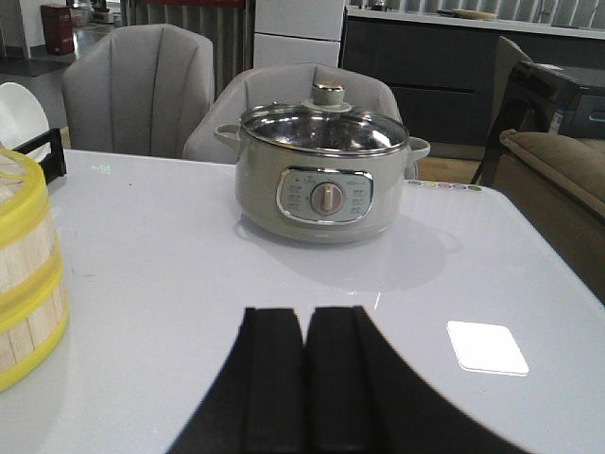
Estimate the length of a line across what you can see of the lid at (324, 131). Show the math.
Physical size ≈ 22.9 cm
Edges: (241, 126), (408, 136)
Size in pixels = √((408 − 241)² + (136 − 126)²) = 167 px
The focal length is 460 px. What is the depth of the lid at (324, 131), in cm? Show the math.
Distance from the camera = focal length × physical size ÷ size in pixels = 460 × 22.9 ÷ 167 = 63.1 cm
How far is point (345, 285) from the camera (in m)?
0.558
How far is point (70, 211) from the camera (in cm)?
66.6
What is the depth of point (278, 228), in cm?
61.0
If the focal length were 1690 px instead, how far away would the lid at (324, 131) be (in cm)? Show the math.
Distance from the camera = focal length × physical size ÷ size in pixels = 1690 × 22.9 ÷ 167 = 231.7 cm
